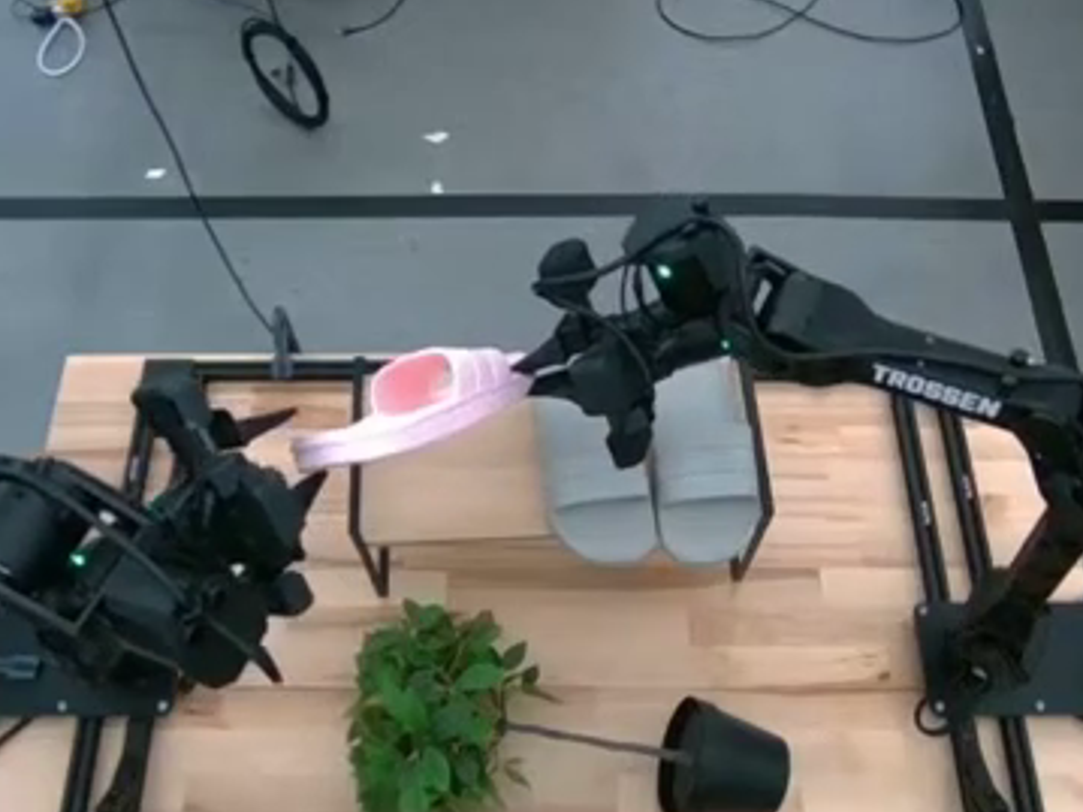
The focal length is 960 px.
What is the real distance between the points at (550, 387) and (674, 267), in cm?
16.8
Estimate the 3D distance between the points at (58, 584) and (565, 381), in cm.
42.5
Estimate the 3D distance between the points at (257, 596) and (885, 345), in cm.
47.8
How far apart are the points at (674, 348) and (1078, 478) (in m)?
0.302
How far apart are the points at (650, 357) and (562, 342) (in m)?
0.072
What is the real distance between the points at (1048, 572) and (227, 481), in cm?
66.1
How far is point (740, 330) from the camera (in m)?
0.699
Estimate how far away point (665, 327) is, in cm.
75.4
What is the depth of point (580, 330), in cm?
77.1
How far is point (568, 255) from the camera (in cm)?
74.9
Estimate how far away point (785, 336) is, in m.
0.691
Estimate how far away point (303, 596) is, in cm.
66.5
